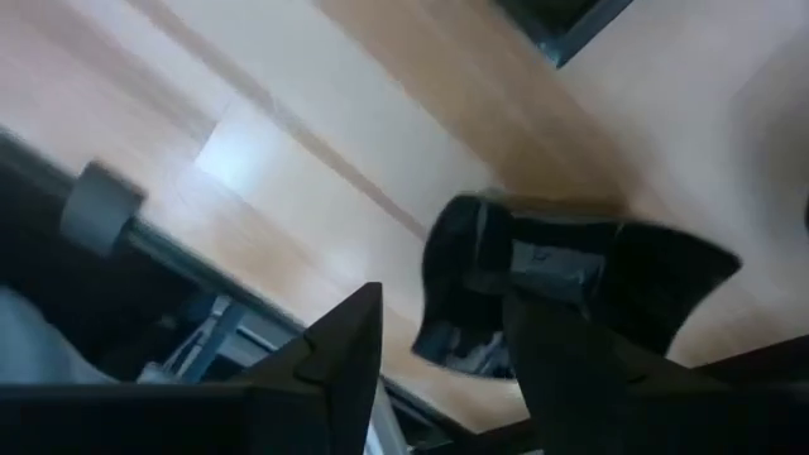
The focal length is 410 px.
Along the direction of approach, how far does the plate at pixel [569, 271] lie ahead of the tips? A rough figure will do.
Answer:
34 mm
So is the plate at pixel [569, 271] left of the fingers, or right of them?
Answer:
Right
